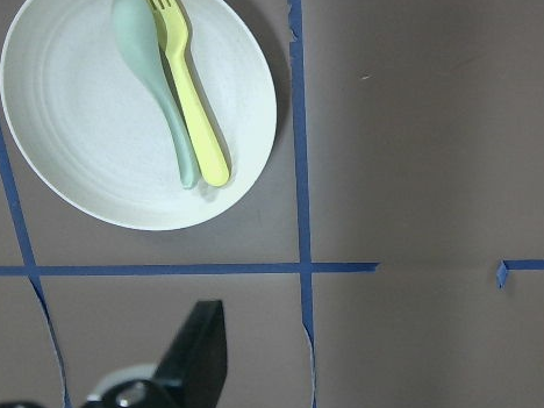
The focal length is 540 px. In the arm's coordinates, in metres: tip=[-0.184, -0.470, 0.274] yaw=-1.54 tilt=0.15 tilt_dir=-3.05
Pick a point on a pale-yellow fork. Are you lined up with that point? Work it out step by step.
Pale-yellow fork: at (193, 90)
Spot straight below the gripper: (366, 104)
Error right in the picture ≈ -0.130 m
Error up in the picture ≈ 0.015 m
Picture right, in the arm's axes = (cos(yaw), sin(yaw)) = (cos(-1.54), sin(-1.54)) = (0.031, -1.000)
Picture up, in the arm's axes = (-sin(yaw), cos(yaw)) = (1.000, 0.031)
Move = error right × picture right + error up × picture up = -0.130 × (0.031, -1.000) + 0.015 × (1.000, 0.031) = (0.011, 0.130) m
Target = tip + move = (-0.184, -0.470) + (0.011, 0.130) = (-0.173, -0.340) m
Length of the move = √(0.011² + 0.130²) = 0.130 m
Lined up (within 0.02 m)? 0.130 ≥ 0.02, so no
